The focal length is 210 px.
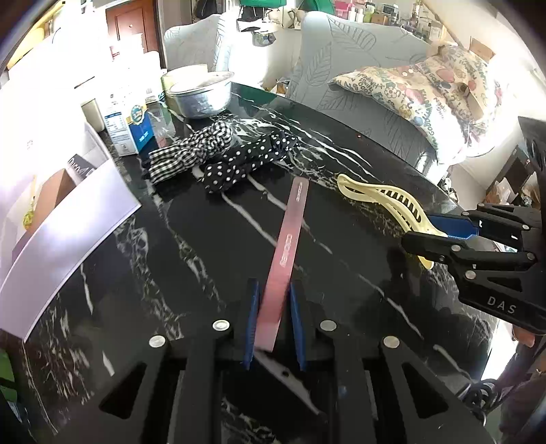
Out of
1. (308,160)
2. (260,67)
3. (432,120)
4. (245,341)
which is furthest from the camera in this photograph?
(260,67)

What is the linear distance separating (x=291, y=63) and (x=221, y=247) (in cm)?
240.7

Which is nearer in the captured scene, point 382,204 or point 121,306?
point 121,306

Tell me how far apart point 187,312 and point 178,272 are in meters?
0.030

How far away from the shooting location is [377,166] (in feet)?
0.686

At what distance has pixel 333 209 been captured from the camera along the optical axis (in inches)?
6.68

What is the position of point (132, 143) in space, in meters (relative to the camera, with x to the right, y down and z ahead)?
(-0.173, -0.108, 0.201)

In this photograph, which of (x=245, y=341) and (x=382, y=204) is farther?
(x=382, y=204)

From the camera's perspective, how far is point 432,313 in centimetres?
11.7

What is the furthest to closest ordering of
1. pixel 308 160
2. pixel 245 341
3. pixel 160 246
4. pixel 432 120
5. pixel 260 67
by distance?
pixel 260 67
pixel 432 120
pixel 308 160
pixel 160 246
pixel 245 341

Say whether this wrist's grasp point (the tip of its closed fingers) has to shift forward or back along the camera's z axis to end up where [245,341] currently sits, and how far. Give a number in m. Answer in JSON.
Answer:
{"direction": "back", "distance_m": 0.056}

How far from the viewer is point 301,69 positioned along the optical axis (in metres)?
0.404

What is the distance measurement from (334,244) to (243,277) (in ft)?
0.231

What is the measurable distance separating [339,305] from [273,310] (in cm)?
4.4

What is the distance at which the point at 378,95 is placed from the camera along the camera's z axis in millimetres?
267

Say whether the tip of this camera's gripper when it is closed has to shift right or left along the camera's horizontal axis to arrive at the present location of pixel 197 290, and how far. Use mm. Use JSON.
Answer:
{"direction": "left", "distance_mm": 49}

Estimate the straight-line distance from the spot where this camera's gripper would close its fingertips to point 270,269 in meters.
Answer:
0.012

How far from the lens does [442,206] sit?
18.2 centimetres

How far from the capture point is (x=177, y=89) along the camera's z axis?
235mm

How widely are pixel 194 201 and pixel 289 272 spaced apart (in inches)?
4.02

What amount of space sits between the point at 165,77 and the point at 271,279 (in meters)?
0.452

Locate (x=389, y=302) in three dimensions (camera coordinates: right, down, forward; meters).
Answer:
(0.082, 0.050, 0.125)

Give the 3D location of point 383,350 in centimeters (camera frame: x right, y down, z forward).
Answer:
(4.2, 4.5, 6.2)

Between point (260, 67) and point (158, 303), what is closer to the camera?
point (158, 303)

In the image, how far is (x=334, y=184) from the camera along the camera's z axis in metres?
0.186

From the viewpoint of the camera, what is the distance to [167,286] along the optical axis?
0.128m

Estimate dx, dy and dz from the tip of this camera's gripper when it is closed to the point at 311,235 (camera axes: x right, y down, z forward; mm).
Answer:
(30, -32, 24)
